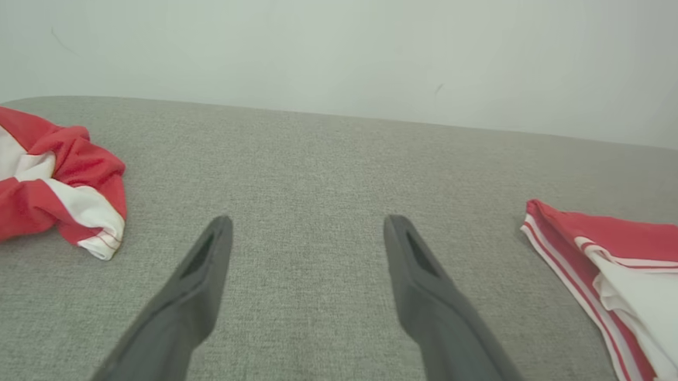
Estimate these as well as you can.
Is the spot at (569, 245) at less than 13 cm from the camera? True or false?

false

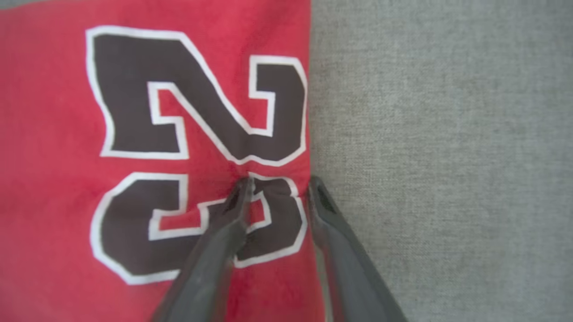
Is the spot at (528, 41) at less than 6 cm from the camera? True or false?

false

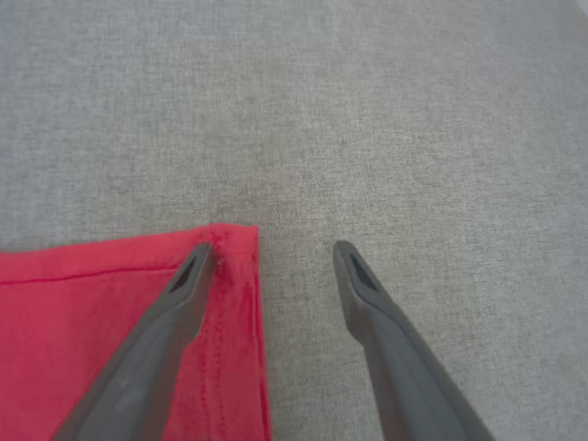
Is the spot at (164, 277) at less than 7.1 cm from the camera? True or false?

false

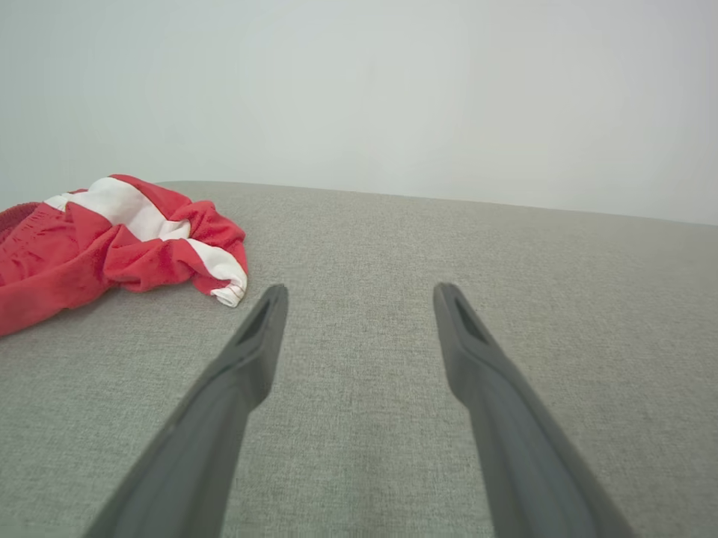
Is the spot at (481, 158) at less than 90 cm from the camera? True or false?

true

